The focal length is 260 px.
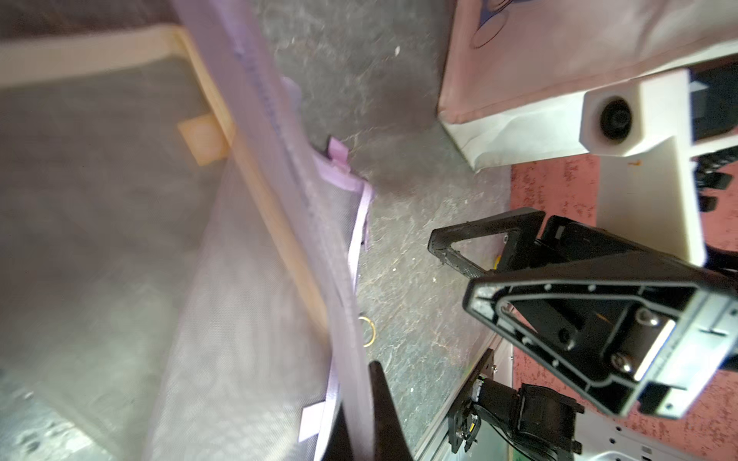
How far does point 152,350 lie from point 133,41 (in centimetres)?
12.8

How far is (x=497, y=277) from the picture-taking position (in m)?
0.113

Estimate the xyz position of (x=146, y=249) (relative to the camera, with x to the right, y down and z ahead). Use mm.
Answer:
(-100, 9, 117)

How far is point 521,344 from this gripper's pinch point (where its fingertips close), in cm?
7.3

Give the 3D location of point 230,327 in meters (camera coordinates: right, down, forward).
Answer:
(-0.077, 0.052, 0.146)

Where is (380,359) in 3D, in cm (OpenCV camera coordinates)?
(1.4, 12.2, 25.7)

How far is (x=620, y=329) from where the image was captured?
109mm

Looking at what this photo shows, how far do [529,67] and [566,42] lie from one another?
3.3cm

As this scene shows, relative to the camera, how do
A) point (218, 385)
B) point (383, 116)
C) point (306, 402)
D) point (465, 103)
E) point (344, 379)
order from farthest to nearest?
point (465, 103)
point (383, 116)
point (306, 402)
point (218, 385)
point (344, 379)

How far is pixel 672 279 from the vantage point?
9.6cm

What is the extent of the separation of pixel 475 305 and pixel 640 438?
1.352 ft

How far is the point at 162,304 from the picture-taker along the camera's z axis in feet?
0.402

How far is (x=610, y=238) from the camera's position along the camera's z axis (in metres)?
0.137

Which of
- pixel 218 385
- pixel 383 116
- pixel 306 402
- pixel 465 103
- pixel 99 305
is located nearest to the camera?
pixel 99 305

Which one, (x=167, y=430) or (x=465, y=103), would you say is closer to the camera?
(x=167, y=430)

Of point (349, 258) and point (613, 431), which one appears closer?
point (349, 258)

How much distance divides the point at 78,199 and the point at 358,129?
17.0 centimetres

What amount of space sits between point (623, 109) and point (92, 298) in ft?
0.838

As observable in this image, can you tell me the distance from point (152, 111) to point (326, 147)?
0.335ft

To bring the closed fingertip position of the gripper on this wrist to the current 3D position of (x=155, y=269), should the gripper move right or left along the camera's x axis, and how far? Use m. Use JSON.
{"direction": "left", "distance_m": 0.098}

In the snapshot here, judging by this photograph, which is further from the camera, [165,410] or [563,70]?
[563,70]

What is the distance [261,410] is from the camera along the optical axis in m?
0.163

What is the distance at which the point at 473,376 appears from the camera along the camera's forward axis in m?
0.460

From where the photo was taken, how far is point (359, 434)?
0.208ft

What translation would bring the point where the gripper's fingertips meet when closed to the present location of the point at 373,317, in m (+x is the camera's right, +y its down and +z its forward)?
(0.006, 0.029, 0.149)

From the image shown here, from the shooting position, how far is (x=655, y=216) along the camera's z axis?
134 mm

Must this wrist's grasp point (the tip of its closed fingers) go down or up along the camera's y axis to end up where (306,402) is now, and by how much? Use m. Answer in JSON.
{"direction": "down", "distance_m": 0.070}
